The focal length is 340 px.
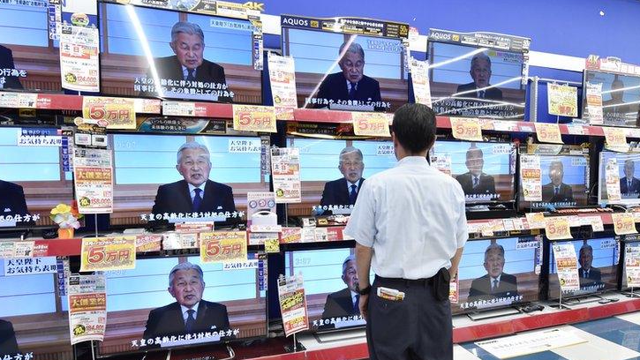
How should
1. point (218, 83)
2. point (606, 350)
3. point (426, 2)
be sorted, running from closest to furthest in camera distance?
point (218, 83), point (606, 350), point (426, 2)

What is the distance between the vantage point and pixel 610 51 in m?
3.36

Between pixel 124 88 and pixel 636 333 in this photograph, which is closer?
pixel 124 88

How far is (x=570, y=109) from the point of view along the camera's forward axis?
2586mm

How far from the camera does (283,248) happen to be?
2.01 meters

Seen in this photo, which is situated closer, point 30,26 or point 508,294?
point 30,26

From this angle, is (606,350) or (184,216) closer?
(184,216)

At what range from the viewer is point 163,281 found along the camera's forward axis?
1728 millimetres

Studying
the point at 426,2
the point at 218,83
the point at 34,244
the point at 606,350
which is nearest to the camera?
the point at 34,244

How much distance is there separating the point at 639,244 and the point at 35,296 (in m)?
4.01

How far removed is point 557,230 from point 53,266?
2.92 m

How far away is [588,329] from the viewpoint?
246 cm

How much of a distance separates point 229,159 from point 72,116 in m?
0.82

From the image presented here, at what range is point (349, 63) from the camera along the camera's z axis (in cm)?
197

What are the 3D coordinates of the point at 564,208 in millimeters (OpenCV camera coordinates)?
(1766, 203, 2559)

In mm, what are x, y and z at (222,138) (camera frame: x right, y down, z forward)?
(-517, -218, 1787)

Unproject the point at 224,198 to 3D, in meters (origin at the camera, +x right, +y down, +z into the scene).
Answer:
(-0.50, 0.09, 1.78)

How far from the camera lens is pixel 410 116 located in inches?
47.0

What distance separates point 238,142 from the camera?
1.81 m

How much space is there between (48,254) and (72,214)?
7.4 inches

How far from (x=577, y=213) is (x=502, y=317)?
918 mm

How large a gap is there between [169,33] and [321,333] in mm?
1835

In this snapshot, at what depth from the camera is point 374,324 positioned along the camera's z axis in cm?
125
